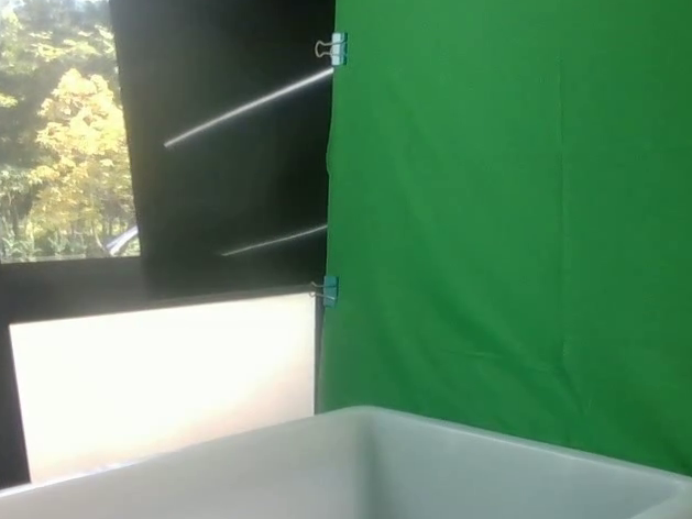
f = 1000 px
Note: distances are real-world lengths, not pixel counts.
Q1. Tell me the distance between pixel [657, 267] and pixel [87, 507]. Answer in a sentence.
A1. They're about 46.7 cm apart.

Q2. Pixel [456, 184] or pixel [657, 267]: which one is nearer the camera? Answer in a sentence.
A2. Pixel [657, 267] is closer.

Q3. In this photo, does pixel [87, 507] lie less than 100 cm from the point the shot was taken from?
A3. yes

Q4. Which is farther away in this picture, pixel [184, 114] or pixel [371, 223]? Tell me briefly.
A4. Pixel [184, 114], by depth.

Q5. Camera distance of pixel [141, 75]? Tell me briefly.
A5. Roughly 134.4 cm from the viewpoint.

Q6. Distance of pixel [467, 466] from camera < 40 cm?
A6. no

